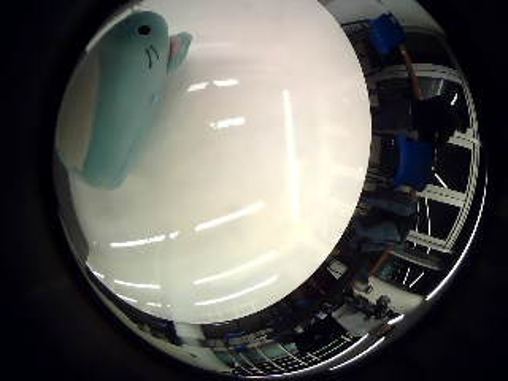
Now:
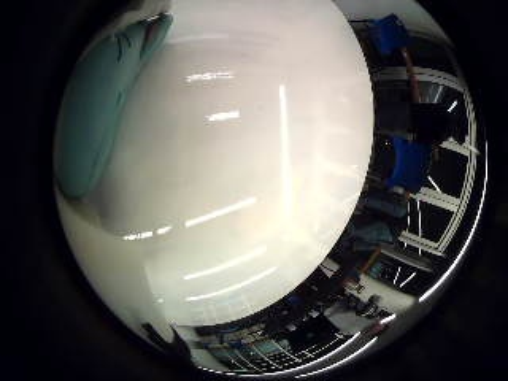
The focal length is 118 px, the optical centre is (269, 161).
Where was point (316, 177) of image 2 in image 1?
[321, 178]
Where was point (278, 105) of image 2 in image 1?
[282, 111]
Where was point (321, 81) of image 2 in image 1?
[321, 85]
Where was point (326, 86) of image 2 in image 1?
[326, 89]
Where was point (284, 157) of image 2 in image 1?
[290, 160]
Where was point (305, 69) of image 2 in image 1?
[305, 74]
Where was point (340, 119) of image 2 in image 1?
[342, 121]
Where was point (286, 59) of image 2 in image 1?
[287, 66]
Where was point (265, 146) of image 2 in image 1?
[271, 150]
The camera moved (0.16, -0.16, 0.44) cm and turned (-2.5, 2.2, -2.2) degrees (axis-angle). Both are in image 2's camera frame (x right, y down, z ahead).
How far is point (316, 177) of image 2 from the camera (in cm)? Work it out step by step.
Same point in image 1: (321, 178)
Lens distortion: small
Corrected for the turn = (321, 178) rotated by (2.5, -2.2, 2.2) degrees = (315, 174)
Shift in y = 174 − 177 = -3 px, too small to triangulate
Depth by eye ≈ 14.6 cm
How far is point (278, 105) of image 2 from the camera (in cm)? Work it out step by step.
Same point in image 1: (282, 111)
Lens distortion: small
Corrected for the turn = (282, 111) rotated by (2.5, -2.2, 2.2) degrees = (280, 105)
Shift in x = 280 − 278 = 2 px, too small to triangulate
Depth by eye ≈ 9.9 cm
